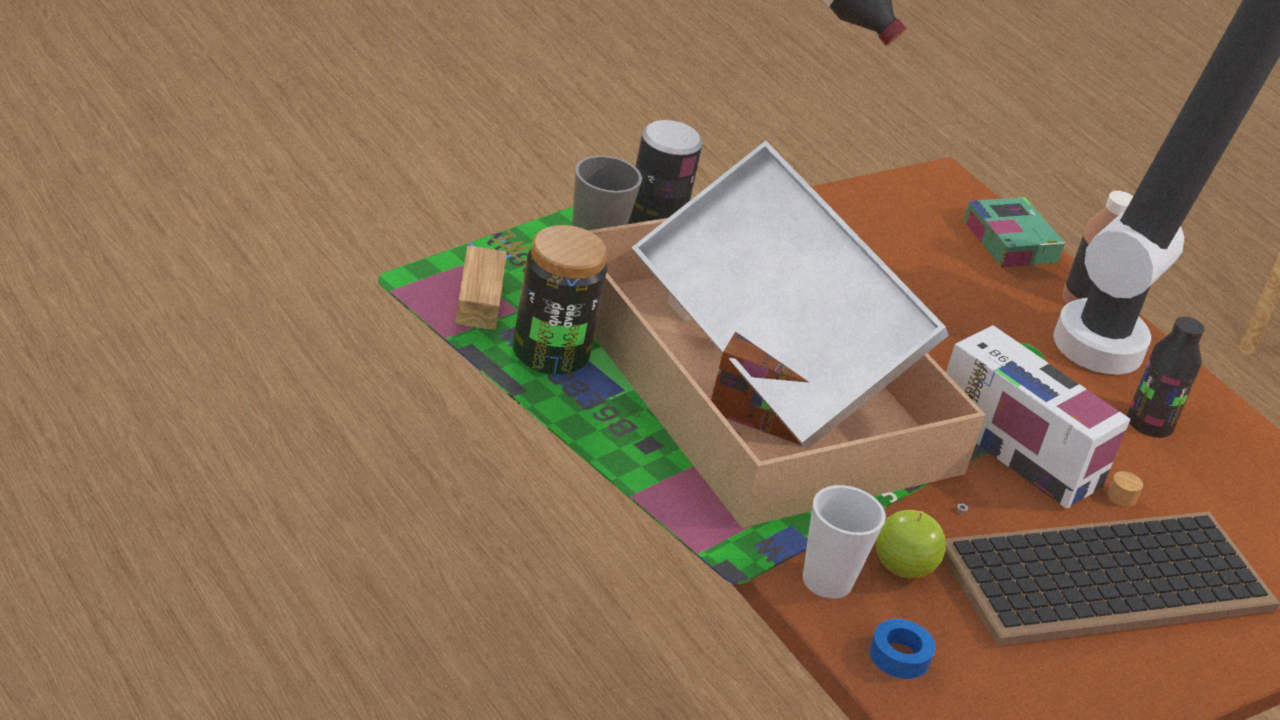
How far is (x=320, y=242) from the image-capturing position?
342.0 centimetres

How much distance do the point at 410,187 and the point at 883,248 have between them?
142.4cm

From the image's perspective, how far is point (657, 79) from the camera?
4.05 metres

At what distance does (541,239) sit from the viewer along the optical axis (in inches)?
78.92

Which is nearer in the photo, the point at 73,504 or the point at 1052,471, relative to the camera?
the point at 1052,471

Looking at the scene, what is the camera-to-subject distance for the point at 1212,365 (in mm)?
3586

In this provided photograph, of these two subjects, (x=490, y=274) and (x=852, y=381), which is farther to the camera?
(x=490, y=274)

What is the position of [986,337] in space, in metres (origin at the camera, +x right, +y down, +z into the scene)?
(0.347, -0.023, 2.082)

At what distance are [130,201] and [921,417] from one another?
1.77m

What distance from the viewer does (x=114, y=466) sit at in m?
2.90

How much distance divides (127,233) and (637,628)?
1.13 metres

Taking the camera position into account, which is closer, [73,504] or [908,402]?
[908,402]

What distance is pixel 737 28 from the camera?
4.28 meters

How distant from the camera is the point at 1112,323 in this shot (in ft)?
7.25

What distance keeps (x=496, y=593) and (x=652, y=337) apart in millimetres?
914

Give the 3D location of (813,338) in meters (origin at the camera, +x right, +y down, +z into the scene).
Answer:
(0.167, -0.021, 2.005)

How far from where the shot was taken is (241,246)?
337.3 cm
